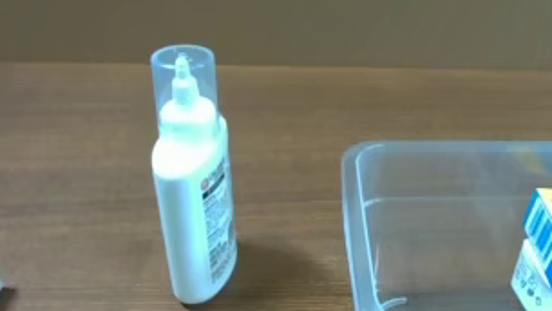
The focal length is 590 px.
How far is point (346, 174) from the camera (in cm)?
27.8
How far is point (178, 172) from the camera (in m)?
0.282
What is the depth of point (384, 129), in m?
0.520
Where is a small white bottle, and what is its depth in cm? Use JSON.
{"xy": [190, 150], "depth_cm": 28.6}
